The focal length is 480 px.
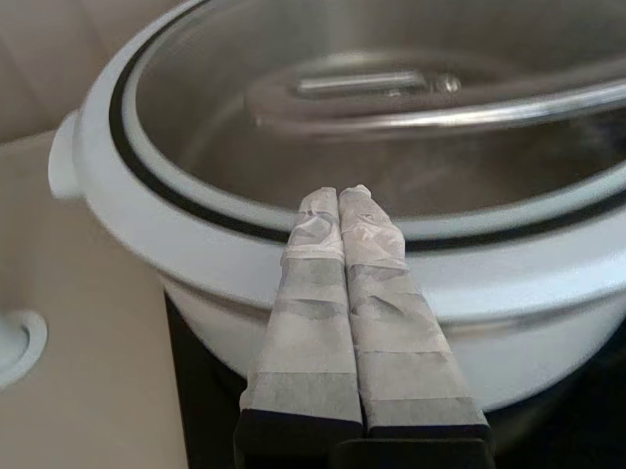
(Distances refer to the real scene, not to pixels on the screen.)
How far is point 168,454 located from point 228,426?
0.04 metres

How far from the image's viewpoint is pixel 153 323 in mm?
322

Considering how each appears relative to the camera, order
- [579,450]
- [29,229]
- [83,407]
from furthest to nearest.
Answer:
[29,229], [83,407], [579,450]

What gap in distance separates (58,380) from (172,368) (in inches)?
2.95

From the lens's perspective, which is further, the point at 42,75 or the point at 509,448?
the point at 42,75

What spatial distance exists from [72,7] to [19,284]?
0.23 metres

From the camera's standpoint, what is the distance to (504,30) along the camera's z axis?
344 millimetres

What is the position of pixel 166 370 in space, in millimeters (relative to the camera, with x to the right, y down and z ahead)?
(-92, 85, 299)

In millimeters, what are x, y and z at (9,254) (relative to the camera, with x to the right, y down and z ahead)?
(-247, 16, 382)

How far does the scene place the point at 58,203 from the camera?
415mm

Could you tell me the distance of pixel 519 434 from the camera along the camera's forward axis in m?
0.26

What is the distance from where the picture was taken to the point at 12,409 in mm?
292

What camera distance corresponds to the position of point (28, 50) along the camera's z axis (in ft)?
1.34

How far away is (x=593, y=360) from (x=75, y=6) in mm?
461

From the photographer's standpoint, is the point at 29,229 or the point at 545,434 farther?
the point at 29,229

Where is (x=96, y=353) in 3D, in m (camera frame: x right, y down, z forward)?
(-0.143, 0.079, 0.312)

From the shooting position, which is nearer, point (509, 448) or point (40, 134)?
point (509, 448)

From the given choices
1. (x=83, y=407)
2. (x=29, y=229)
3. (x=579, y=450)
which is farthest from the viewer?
(x=29, y=229)

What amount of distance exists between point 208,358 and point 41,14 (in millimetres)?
323

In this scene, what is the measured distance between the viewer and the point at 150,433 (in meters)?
0.27

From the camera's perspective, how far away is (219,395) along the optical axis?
11.11 inches

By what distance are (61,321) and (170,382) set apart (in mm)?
101

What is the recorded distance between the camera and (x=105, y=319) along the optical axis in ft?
1.08
